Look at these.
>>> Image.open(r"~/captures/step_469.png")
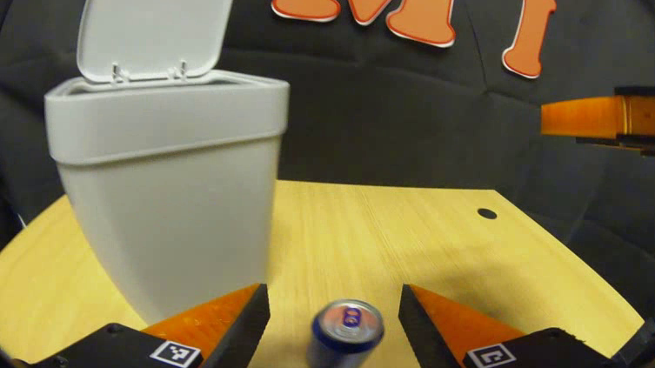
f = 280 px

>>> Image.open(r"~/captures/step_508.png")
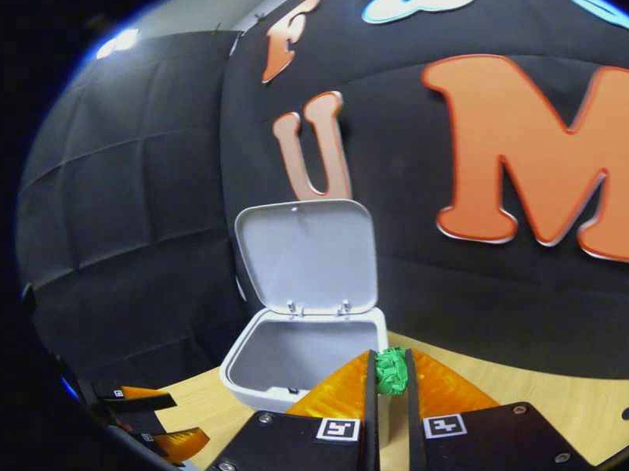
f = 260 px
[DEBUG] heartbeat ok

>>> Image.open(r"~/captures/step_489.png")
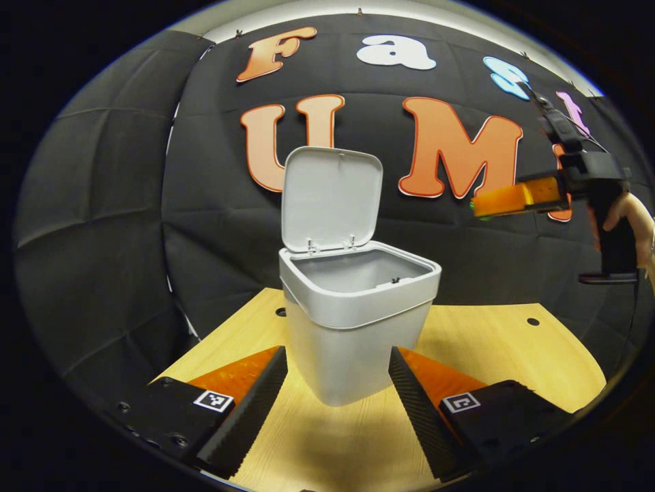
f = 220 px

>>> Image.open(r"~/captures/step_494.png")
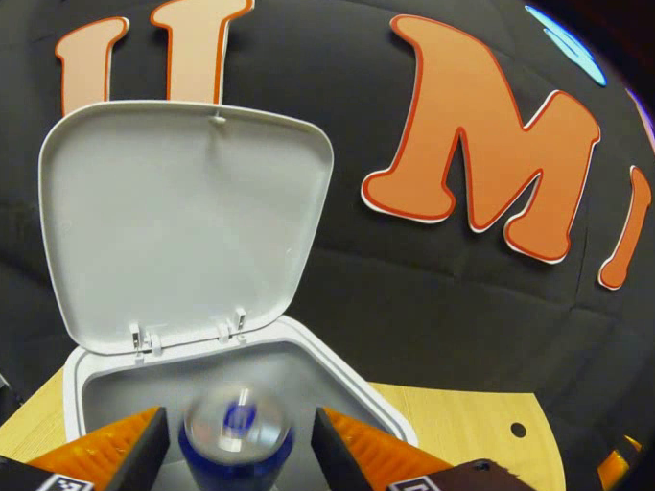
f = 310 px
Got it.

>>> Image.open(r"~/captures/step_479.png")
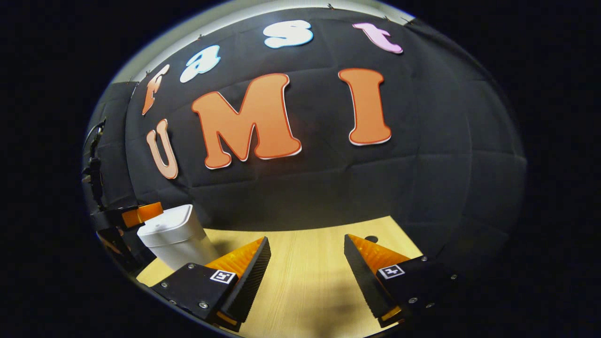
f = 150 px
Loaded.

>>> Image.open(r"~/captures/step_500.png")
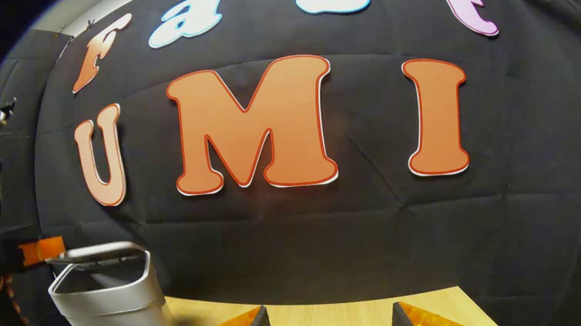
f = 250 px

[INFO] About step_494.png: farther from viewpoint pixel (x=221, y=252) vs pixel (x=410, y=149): pixel (x=410, y=149)
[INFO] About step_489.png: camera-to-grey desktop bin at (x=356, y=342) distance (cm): 25.8
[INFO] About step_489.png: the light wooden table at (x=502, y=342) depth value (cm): 42.6
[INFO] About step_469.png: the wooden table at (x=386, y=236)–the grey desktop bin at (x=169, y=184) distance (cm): 42.0
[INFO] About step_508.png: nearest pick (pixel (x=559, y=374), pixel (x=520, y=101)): pixel (x=520, y=101)
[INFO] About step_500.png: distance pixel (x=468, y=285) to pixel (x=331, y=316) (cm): 39.1
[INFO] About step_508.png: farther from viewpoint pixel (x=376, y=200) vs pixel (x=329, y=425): pixel (x=376, y=200)
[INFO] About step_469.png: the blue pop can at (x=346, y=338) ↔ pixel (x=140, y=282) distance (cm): 18.9
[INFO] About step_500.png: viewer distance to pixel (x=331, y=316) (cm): 46.8
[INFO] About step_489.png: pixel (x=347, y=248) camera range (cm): 44.8
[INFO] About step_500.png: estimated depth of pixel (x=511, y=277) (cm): 41.9
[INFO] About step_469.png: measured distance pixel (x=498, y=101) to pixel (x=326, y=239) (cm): 53.6
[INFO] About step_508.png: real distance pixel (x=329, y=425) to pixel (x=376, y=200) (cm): 47.9
